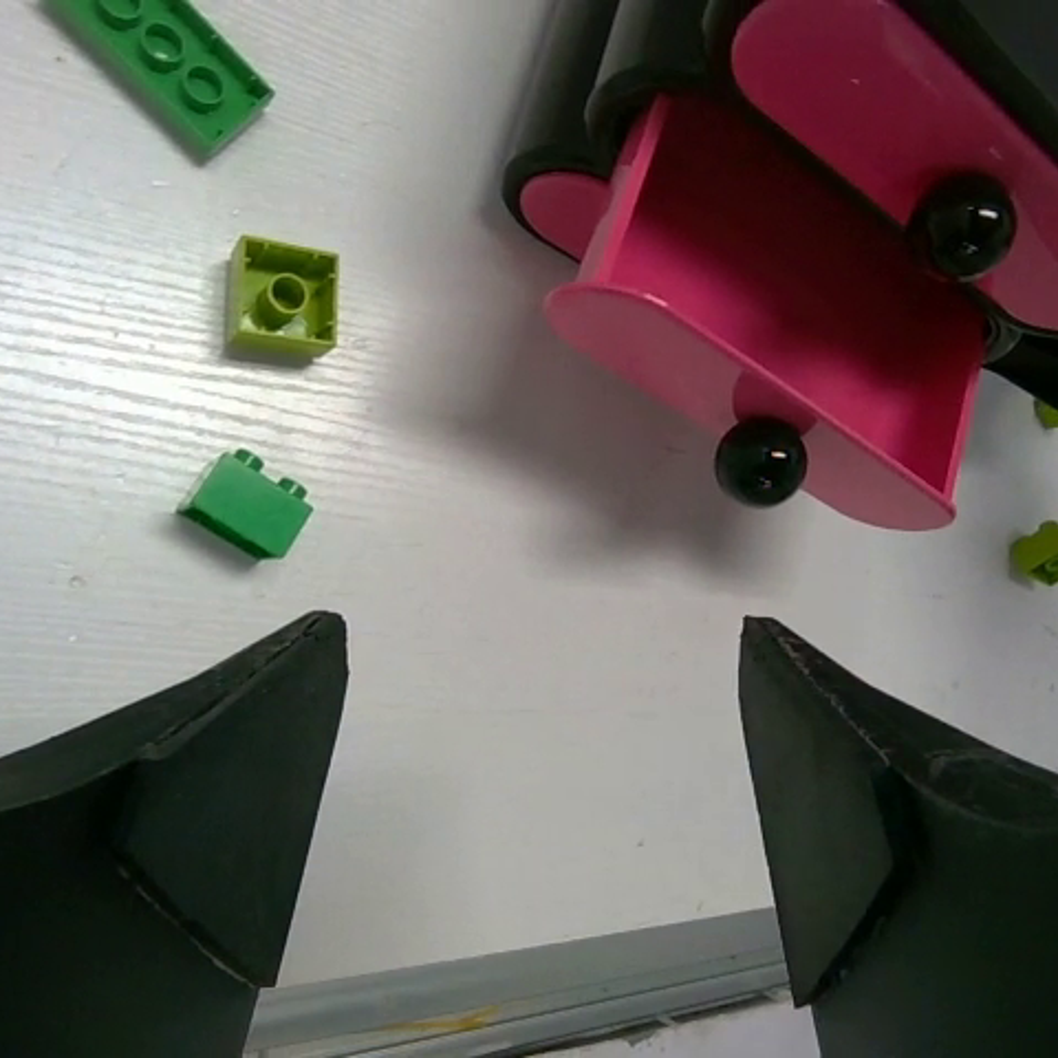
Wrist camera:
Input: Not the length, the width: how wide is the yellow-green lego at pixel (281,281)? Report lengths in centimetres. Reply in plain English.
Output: 3.4 cm wide.
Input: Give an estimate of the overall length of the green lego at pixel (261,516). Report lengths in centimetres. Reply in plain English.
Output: It comes to about 3.2 cm.
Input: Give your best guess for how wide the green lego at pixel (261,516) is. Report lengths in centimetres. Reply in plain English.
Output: I'd put it at 2.3 cm.
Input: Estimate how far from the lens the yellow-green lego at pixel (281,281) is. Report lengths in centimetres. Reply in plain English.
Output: 28.4 cm or so.
